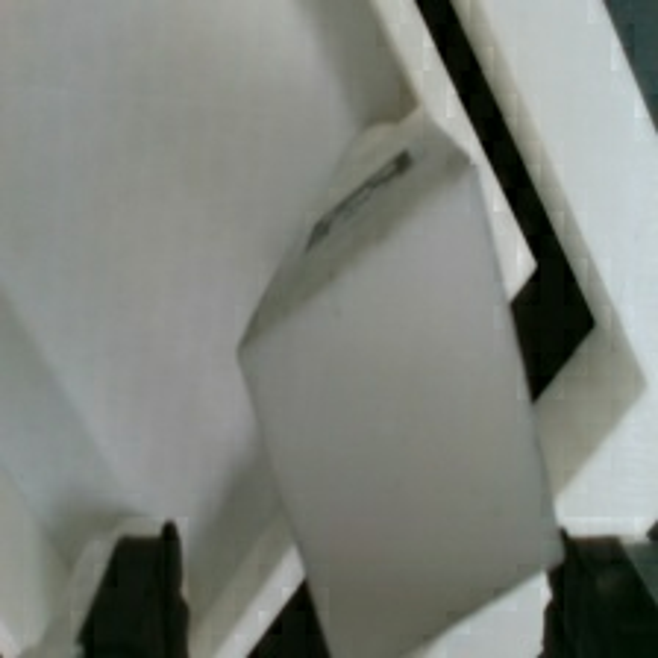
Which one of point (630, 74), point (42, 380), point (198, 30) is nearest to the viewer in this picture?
point (630, 74)

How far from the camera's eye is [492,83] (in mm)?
113

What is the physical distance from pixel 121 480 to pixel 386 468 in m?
0.124

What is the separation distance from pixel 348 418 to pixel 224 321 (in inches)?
3.56

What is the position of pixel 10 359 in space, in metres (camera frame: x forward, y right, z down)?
(0.154, -0.107, 0.007)

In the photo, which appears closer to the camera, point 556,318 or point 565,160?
point 565,160

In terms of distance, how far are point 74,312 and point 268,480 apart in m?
0.069

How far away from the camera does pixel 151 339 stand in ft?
0.492

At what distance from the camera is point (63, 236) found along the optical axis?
0.146 m

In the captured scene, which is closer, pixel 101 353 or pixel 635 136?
pixel 635 136

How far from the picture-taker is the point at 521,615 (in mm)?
132

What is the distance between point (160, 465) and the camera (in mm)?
157

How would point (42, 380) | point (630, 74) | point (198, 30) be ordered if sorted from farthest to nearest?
point (42, 380) > point (198, 30) > point (630, 74)

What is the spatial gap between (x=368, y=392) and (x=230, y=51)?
92mm

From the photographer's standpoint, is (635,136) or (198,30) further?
(198,30)

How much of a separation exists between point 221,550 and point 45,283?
75 mm

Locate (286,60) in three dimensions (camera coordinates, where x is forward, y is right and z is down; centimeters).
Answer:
(13.3, -1.4, -4.2)

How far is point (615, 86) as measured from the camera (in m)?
0.104

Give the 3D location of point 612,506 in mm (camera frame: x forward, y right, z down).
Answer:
(124, 74, 27)

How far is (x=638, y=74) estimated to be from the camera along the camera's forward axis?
0.131 metres

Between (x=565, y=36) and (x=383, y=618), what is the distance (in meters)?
0.082

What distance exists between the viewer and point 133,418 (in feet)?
0.509

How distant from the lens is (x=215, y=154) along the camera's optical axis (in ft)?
0.455
